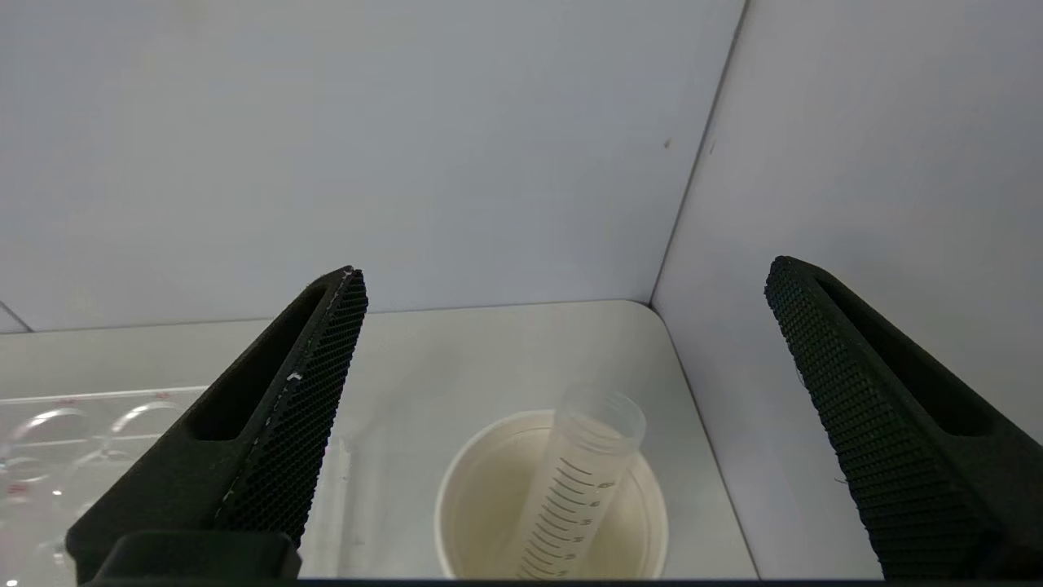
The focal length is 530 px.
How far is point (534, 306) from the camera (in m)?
0.363
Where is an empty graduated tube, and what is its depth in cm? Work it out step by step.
Position in the image: (583, 482)
Opposite edges: (535, 474), (612, 500)
Apparent span = √((612 - 535)² + (500 - 474)²) = 81 px
Physical span ≈ 2.9 cm
Distance from the camera = focal length · physical span / apparent span = 530 · 2.9 / 81 = 19.0 cm
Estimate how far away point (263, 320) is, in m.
0.343
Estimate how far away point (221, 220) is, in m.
0.283
